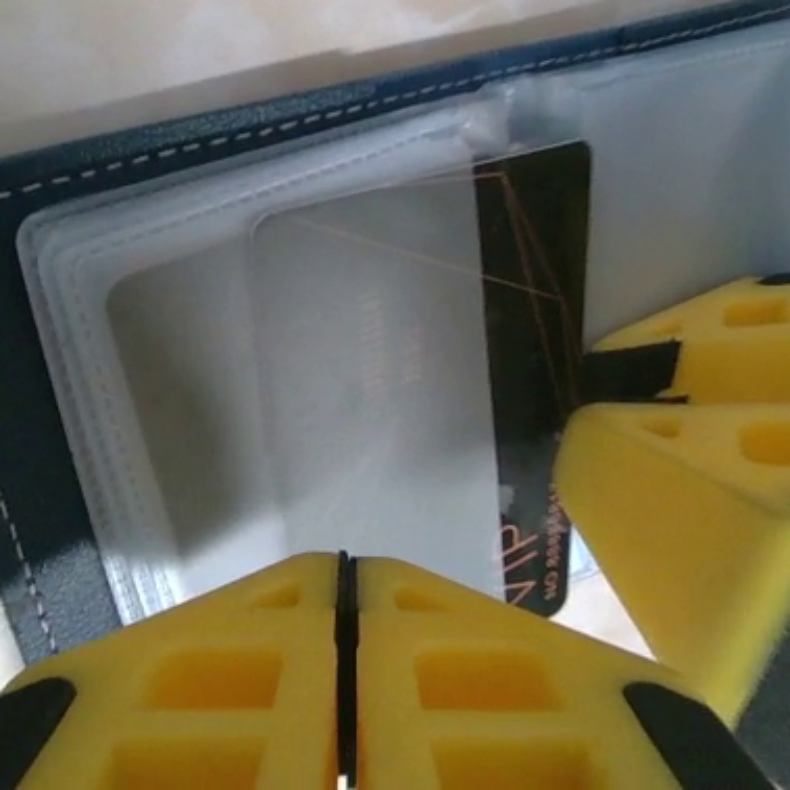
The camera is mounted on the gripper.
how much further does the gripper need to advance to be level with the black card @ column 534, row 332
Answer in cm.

Around 4cm

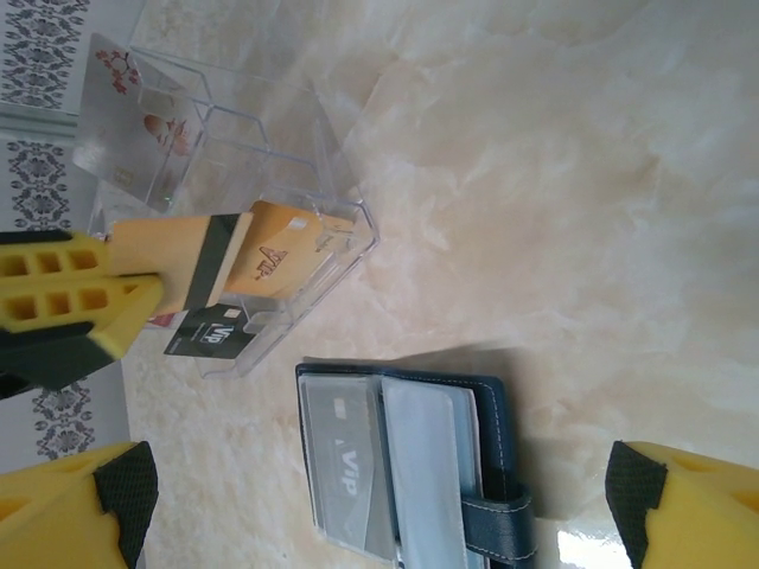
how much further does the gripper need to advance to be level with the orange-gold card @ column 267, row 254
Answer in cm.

Around 17cm

